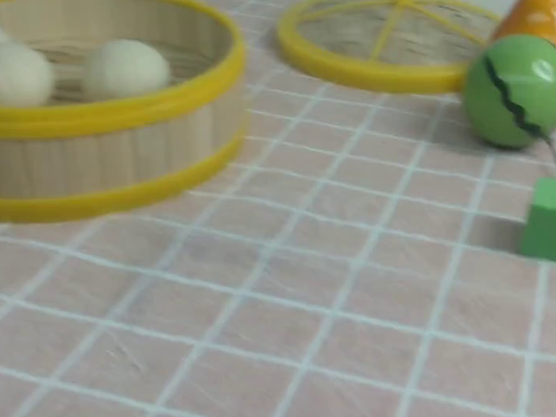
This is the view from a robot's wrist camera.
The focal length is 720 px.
From where this photo was taken, how far away is the spot at (372, 93) (cm)?
approximately 57.1 cm

From where this photo was taken, how far away is the spot at (34, 121) (cm)?
approximately 39.2 cm

From where this photo was taken, how far away is the spot at (487, 196) (cm)?
approximately 44.0 cm

From where this photo was taken, how far away is the spot at (252, 223) (cm)?
approximately 41.6 cm

